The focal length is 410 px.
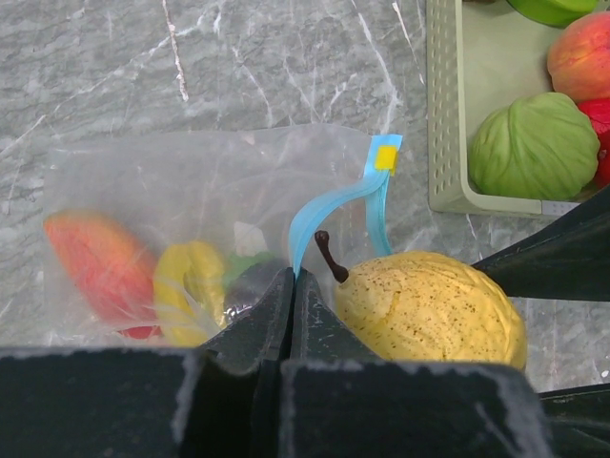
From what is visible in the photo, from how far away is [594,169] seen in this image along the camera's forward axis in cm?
31.4

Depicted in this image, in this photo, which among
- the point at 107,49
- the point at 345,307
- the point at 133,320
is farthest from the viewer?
the point at 107,49

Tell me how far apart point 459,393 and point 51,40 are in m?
0.447

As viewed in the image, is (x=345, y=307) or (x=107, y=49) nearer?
(x=345, y=307)

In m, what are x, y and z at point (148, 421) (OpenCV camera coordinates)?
(-0.012, 0.014, 0.031)

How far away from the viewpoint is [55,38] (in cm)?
36.7

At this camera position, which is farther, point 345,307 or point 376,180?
point 376,180

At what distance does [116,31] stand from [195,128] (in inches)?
4.53

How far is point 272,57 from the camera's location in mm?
389

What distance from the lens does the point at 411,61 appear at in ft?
1.331

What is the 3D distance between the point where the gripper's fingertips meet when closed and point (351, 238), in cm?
22.0

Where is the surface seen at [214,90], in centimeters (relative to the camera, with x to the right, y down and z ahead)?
(-8.2, -12.6, 37.7)

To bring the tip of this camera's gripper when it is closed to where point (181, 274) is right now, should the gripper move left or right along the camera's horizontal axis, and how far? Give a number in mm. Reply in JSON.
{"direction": "left", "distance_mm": 86}

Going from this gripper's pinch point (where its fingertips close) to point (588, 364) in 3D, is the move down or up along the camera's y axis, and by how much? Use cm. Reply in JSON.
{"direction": "down", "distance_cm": 10.9}

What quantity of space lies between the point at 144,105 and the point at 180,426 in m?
0.380

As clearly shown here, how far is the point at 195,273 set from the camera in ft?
0.972

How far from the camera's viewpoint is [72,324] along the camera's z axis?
1.061ft

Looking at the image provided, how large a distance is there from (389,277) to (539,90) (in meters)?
0.378

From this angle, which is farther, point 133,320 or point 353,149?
point 353,149

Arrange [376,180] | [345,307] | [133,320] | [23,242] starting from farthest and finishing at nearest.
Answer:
[23,242] > [133,320] > [376,180] > [345,307]

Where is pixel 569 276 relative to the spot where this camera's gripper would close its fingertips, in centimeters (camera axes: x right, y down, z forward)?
(10.8, 0.1, 1.2)

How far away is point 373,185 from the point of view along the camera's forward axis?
0.195m

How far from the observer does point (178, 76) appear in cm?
37.5

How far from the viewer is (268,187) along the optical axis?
0.363 meters

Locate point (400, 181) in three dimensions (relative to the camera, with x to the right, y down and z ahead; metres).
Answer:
(0.090, -0.044, 0.384)

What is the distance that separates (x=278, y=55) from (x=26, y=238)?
270mm

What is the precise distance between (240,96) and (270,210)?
111 mm
